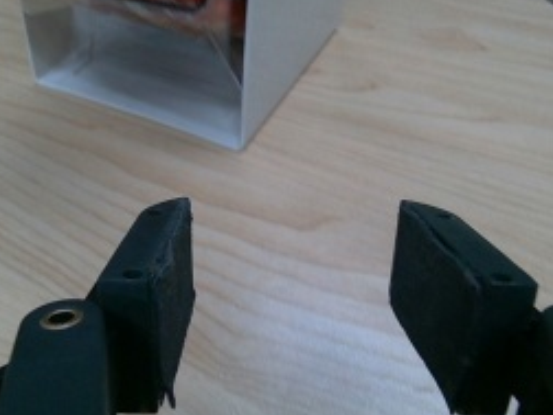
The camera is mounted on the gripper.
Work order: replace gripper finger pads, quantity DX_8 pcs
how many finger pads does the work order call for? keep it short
DX_8 pcs

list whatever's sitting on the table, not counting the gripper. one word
box

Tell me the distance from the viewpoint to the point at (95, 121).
24.8 centimetres

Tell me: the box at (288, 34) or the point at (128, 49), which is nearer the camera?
the box at (288, 34)

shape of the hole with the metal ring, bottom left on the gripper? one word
round

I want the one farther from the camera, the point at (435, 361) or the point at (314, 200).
the point at (314, 200)

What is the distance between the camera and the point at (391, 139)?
23.7 centimetres

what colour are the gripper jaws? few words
black

